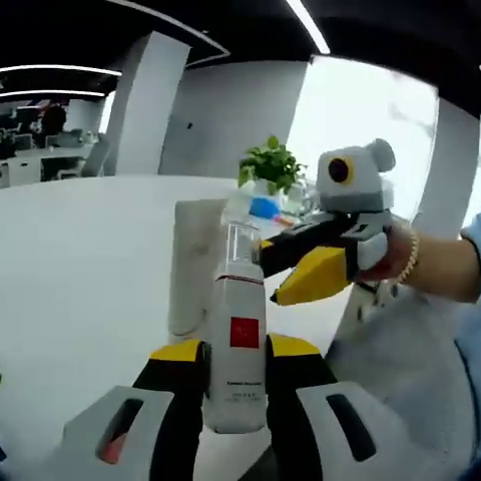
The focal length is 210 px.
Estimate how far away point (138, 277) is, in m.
0.344
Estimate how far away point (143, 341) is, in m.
0.231
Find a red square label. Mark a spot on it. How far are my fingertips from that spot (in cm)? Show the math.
Where the fingertips would meet: at (231, 322), depth ≈ 12.4 cm
Red square label: at (244, 335), depth ≈ 9.4 cm
Forward = object depth − fingertip depth = 9.4 − 12.4 = -3.0 cm
Right of the fingertips ≈ 0.7 cm
Down from the fingertips ≈ -0.6 cm
Straight-line distance = √(forward² + right² + down²) = √((-3.0)² + 0.7² + (-0.6)²) = 3.1 cm
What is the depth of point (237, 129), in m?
2.732
